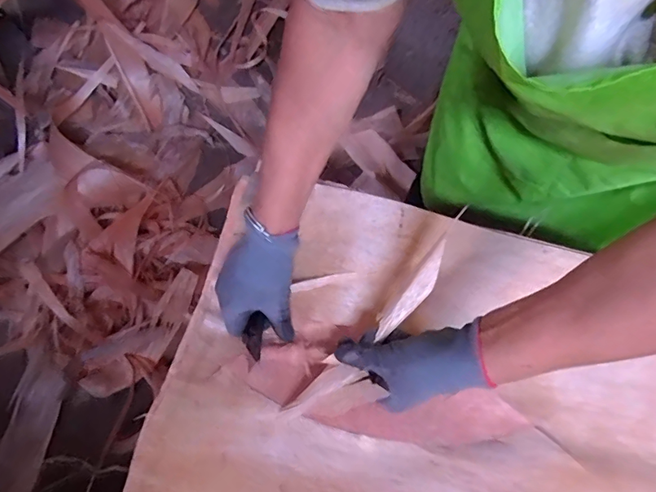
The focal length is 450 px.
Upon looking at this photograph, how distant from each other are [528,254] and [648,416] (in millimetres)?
193

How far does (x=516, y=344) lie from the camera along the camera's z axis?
1.146 ft

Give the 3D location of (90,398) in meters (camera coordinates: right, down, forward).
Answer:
(-0.569, 0.364, 1.025)

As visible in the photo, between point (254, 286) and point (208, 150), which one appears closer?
point (254, 286)

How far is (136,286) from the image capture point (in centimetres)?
103.3

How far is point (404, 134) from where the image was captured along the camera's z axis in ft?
4.275

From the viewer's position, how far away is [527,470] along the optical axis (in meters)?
0.427

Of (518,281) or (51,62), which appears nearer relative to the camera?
(518,281)

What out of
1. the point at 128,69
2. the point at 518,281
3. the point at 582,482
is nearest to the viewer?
the point at 582,482

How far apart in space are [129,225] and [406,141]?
799 mm

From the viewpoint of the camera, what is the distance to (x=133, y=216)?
1056mm

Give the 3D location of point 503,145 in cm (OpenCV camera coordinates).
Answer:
(21.6, -12.5, 57.3)

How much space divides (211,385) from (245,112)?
3.355 feet

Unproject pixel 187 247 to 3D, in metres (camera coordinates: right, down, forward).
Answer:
(-0.364, 0.004, 1.124)

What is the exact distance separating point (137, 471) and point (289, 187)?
1.000 feet

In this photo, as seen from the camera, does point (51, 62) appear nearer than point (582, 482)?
No

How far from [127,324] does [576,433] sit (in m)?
0.947

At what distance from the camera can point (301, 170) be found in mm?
395

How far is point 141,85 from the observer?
4.007ft

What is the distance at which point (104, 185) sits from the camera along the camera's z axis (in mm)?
1098

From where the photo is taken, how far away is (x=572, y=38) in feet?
0.873

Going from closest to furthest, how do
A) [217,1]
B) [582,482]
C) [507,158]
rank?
[582,482]
[507,158]
[217,1]

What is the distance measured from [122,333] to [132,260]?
184 mm
